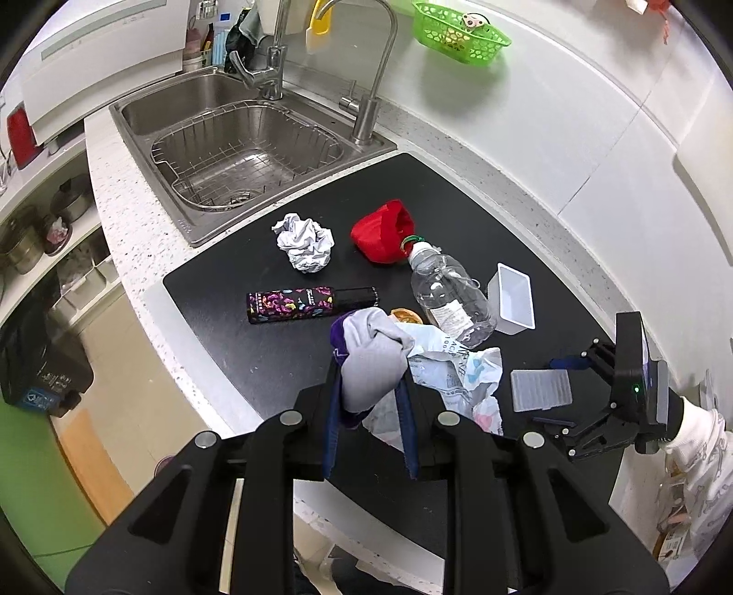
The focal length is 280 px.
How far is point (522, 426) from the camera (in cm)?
25.4
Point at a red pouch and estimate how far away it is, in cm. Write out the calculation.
Position in the image: (378, 234)
Edges: (372, 212), (401, 259)
Span in pixels = √((401 - 372)² + (259 - 212)²) = 55 px
True span ≈ 5.9 cm
Distance from the camera = focal length × true span / span in pixels = 280 × 5.9 / 55 = 30.0 cm
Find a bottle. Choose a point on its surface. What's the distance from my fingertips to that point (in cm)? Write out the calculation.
Where the fingertips would meet: at (365, 369), depth ≈ 13.1 cm
Bottle: at (451, 300), depth ≈ 28.9 cm
Ahead = object depth - fingertip depth = 28.9 - 13.1 = 15.8 cm
Right of the fingertips ≈ 9.2 cm
Down from the fingertips ≈ -3.0 cm
Total distance = √(ahead² + right² + down²) = √(15.8² + 9.2² + (-3.0)²) = 18.5 cm
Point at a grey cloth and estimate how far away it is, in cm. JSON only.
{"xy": [375, 364], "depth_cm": 10.1}
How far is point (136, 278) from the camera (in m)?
0.23
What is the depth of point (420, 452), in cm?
6.7
